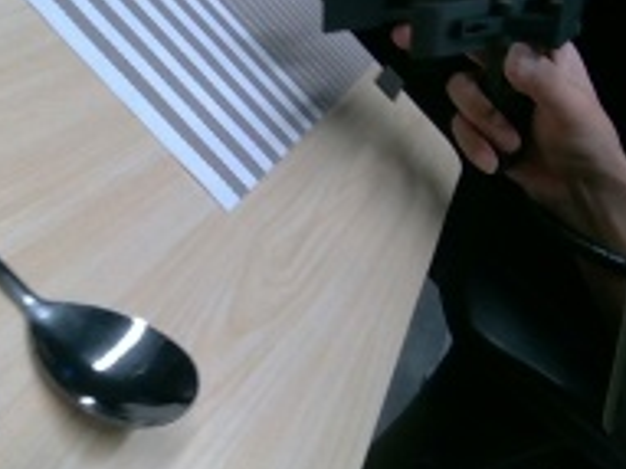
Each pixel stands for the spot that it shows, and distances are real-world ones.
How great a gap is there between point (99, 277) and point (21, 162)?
0.05 m

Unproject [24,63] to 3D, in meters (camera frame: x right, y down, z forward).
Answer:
(-0.107, -0.063, 0.254)

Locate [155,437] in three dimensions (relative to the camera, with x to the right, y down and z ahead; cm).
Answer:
(-4.6, 5.9, 20.1)

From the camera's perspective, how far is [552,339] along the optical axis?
482 millimetres

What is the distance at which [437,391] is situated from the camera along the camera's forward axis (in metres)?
0.53

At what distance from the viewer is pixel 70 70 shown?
272 mm

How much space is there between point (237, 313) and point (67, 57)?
0.12m

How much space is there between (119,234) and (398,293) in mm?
162

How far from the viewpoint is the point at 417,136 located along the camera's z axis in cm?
51.5

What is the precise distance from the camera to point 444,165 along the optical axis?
522 mm

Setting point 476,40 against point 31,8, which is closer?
point 31,8

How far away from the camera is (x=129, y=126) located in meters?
0.28

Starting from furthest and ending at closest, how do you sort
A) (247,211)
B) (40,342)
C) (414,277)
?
1. (414,277)
2. (247,211)
3. (40,342)

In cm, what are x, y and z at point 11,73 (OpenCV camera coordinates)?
(-10.8, -5.8, 24.6)

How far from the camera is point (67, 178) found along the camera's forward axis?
23.6 centimetres

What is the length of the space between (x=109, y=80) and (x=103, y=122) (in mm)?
29

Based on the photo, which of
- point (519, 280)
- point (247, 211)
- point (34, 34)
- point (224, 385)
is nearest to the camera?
point (224, 385)

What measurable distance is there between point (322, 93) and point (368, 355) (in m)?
0.19

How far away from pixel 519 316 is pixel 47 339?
348 millimetres

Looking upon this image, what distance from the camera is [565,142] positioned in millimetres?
410

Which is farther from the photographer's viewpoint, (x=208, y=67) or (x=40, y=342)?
(x=208, y=67)

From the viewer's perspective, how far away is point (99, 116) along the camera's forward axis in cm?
26.9

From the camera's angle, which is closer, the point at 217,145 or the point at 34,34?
the point at 34,34
